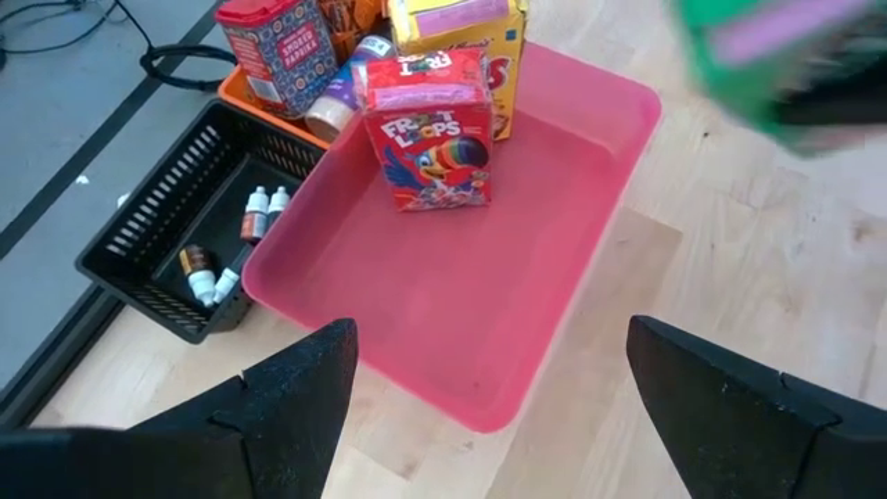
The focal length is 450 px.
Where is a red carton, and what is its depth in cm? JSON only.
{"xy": [426, 90], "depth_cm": 23.9}
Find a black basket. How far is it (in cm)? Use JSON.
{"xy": [232, 147], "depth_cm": 36.2}
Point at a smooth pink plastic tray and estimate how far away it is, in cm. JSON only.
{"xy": [453, 279], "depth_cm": 33.6}
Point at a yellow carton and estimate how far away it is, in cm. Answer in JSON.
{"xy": [438, 25], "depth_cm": 25.7}
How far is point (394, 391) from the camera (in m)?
0.31
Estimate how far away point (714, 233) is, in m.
0.34
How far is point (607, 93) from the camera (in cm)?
33.0
